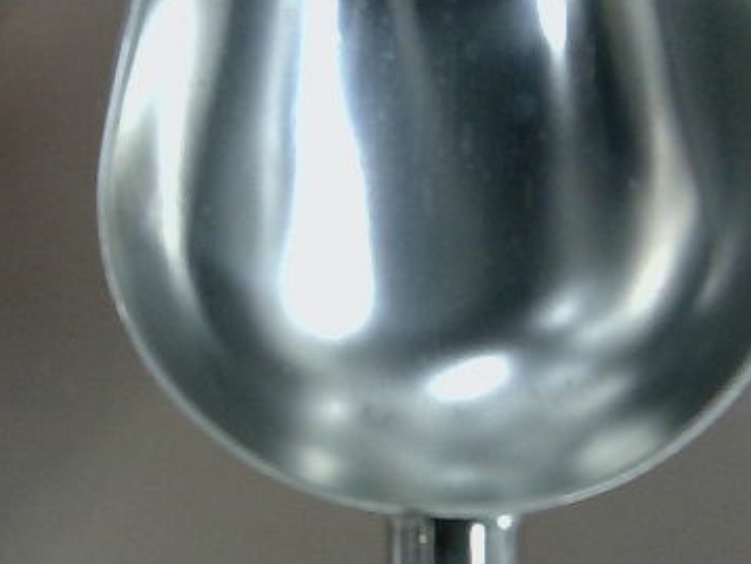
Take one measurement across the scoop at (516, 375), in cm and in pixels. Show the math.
Real span ≈ 9.0 cm
Endpoints: (158, 375), (749, 375)
Span in pixels = 749 - 158 = 591 px
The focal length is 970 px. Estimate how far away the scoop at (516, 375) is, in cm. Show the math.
Depth = focal length × real span / span in pixels = 970 × 9.0 / 591 = 14.8 cm
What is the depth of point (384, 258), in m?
0.143
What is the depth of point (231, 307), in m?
0.143
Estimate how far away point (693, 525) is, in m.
0.377
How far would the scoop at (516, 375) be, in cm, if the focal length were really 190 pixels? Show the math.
Depth = focal length × real span / span in pixels = 190 × 9.0 / 591 = 2.9 cm
